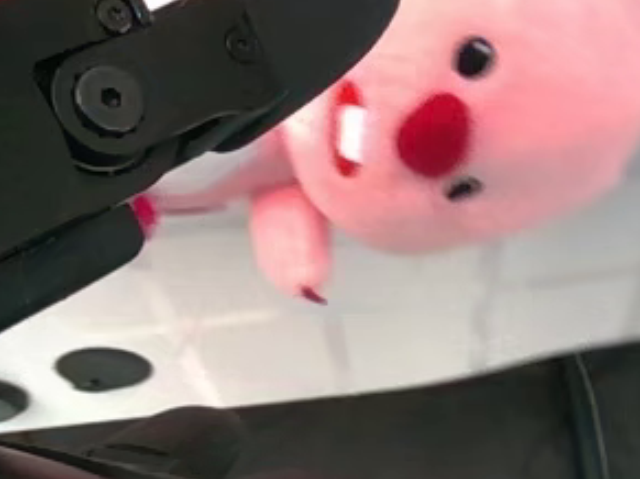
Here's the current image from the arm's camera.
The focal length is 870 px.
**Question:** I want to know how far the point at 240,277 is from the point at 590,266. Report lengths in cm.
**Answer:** 18.7 centimetres

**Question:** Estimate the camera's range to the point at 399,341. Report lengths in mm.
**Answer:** 525 millimetres

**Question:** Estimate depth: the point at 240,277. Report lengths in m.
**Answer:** 0.449 metres

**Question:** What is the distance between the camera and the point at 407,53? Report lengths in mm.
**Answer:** 235 millimetres

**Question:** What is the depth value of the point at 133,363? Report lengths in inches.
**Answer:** 20.5 inches

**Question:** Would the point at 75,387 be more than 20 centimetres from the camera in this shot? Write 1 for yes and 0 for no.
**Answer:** 1

